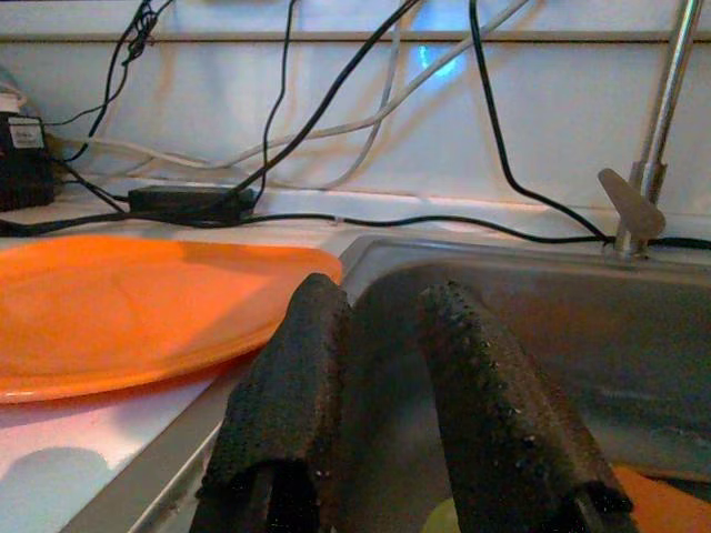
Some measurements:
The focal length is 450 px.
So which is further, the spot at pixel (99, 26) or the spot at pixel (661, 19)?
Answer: The spot at pixel (99, 26).
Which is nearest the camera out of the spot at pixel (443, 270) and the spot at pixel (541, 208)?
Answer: The spot at pixel (443, 270).
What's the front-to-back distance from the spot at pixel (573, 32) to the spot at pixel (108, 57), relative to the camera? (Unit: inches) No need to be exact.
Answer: Approximately 5 in.
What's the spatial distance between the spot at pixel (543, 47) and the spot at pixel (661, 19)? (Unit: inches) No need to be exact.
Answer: Approximately 4 in.
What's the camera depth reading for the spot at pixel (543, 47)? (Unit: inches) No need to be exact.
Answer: Approximately 17 in.
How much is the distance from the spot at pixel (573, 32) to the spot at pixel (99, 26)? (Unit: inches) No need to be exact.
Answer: Approximately 20 in.
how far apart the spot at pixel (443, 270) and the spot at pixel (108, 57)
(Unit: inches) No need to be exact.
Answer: Approximately 19 in.
